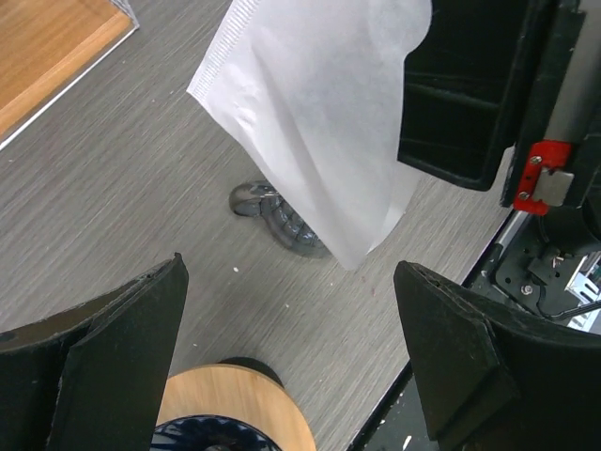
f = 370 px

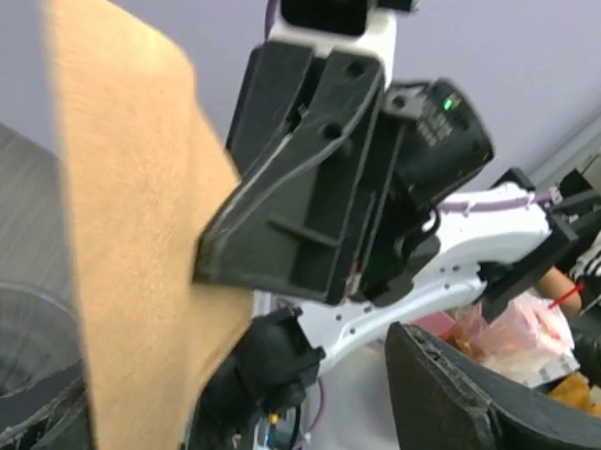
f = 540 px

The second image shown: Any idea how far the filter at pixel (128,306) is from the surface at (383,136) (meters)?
About 0.160 meters.

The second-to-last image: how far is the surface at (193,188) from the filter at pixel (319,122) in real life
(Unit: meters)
About 0.275 meters.

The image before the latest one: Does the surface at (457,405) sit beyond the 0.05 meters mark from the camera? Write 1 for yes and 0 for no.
1

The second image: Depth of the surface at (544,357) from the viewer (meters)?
About 0.802 meters.

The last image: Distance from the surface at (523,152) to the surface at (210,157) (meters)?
About 0.660 meters.

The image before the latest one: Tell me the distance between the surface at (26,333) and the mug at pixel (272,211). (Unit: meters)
About 0.271 meters.

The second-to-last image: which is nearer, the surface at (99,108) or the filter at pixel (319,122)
The filter at pixel (319,122).

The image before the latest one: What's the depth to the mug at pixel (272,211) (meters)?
About 0.342 meters.

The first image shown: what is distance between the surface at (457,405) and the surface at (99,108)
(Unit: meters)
About 0.424 meters.

